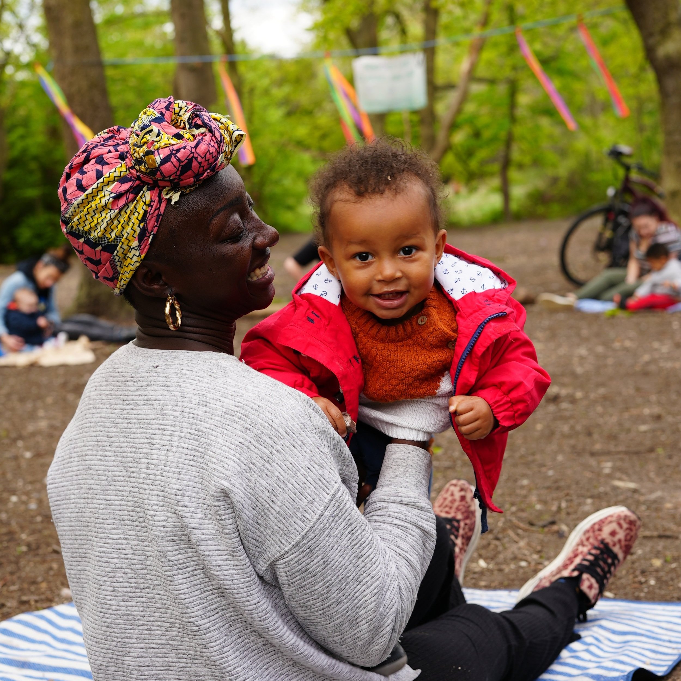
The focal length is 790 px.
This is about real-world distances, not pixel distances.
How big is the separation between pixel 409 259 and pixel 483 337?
236 millimetres

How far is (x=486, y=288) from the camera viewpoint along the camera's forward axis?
71.9 inches

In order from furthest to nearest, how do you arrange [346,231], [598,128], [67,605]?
[598,128]
[67,605]
[346,231]

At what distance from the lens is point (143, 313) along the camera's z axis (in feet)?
4.79

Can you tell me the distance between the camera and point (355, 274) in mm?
1754

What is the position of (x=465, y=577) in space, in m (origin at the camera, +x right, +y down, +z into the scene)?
(0.49, 0.93, 3.11)

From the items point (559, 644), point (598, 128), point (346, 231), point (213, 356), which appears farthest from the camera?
point (598, 128)

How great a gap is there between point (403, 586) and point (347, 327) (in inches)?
24.7

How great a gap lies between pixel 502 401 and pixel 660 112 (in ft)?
25.2

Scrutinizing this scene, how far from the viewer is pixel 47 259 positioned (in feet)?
23.5

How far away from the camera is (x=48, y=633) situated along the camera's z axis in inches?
101

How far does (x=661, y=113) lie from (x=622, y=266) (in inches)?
67.0

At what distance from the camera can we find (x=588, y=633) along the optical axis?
2.42 m

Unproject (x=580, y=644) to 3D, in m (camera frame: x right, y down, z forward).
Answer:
(0.72, 0.91, 2.36)

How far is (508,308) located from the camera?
70.3 inches

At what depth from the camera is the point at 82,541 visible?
4.59 ft

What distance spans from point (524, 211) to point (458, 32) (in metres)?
5.19

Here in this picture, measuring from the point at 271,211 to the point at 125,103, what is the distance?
14.3ft

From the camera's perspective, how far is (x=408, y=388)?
179 cm

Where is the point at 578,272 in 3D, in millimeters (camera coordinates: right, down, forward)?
(2965, -842, 9805)

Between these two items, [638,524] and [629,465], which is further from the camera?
[629,465]

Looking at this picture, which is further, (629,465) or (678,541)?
(629,465)

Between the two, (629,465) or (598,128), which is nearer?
(629,465)
